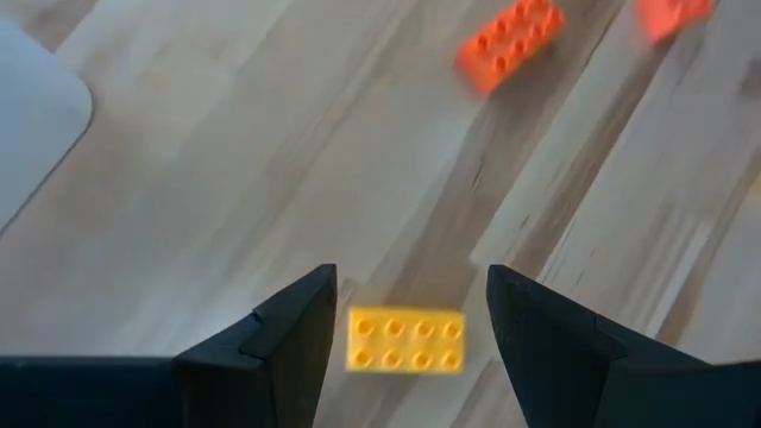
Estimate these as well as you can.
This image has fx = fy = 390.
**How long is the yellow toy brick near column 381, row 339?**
approx. 2.5 inches

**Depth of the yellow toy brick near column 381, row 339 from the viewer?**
approx. 8.1 inches

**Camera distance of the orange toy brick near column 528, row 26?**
approx. 9.0 inches

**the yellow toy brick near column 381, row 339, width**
approx. 1.3 inches

